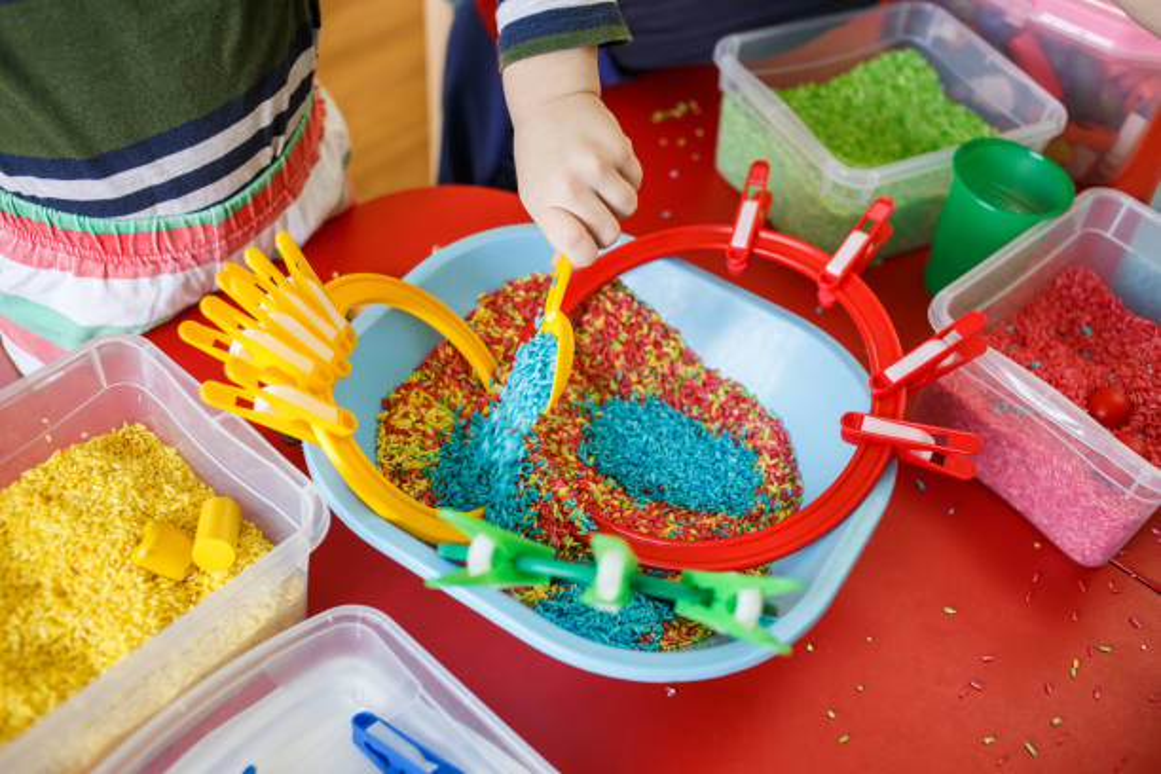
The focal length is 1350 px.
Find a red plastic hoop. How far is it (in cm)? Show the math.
Location: (854, 467)
Endpoints: (729, 228), (793, 551)
Apparent size = √((793 − 729)² + (551 − 228)²) = 329 px
Actual size ≈ 16.9 cm
Distance = focal length × actual size / apparent size = 1350 × 16.9 / 329 = 69.3 cm
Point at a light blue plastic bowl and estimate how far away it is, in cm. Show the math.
Location: (721, 346)
Endpoints: (351, 374), (886, 488)
Apparent size = √((886 − 351)² + (488 − 374)²) = 547 px
Actual size ≈ 30.5 cm
Distance = focal length × actual size / apparent size = 1350 × 30.5 / 547 = 75.3 cm
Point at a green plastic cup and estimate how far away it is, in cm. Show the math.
Location: (993, 203)
Endpoints: (924, 276), (1044, 156)
Apparent size = √((1044 − 924)² + (276 − 156)²) = 170 px
Actual size ≈ 10.4 cm
Distance = focal length × actual size / apparent size = 1350 × 10.4 / 170 = 82.6 cm
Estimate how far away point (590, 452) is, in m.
0.741
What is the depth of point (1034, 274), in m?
0.806
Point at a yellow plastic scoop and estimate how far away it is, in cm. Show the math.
Location: (558, 327)
Endpoints: (554, 403), (558, 253)
Apparent size = √((558 − 554)² + (403 − 253)²) = 150 px
Actual size ≈ 8.1 cm
Distance = focal length × actual size / apparent size = 1350 × 8.1 / 150 = 72.9 cm
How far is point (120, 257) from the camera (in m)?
0.758
